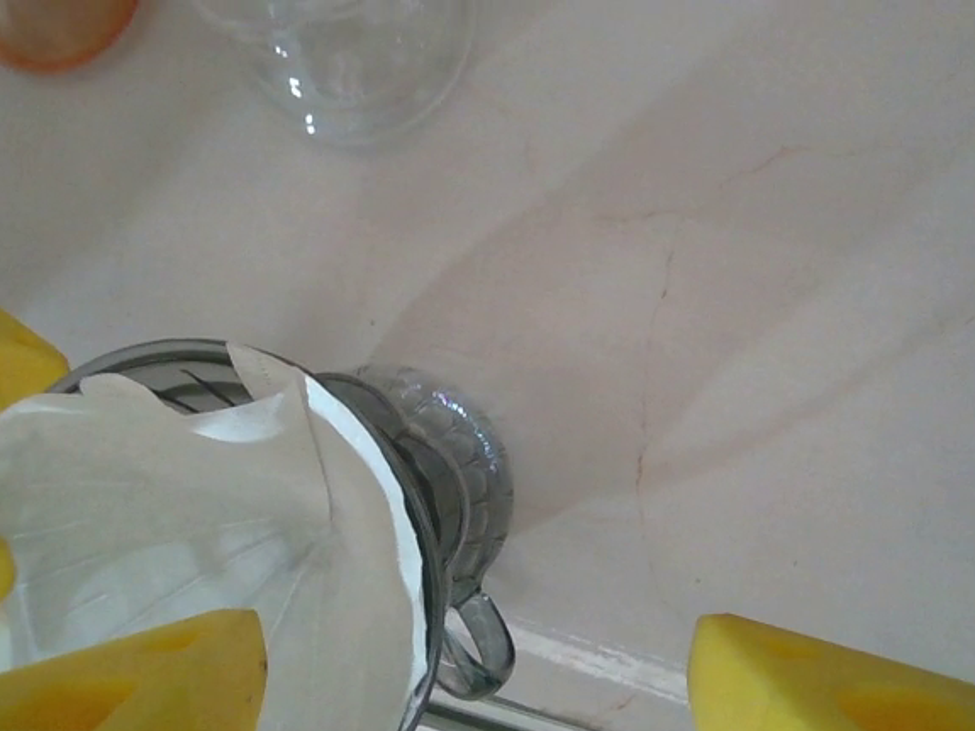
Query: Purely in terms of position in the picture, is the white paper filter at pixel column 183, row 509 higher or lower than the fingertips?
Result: The white paper filter at pixel column 183, row 509 is higher in the picture.
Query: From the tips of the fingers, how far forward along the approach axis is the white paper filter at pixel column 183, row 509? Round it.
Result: Around 5 cm forward.
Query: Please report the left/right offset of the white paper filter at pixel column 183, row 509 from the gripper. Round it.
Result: That's 6 cm to the left.
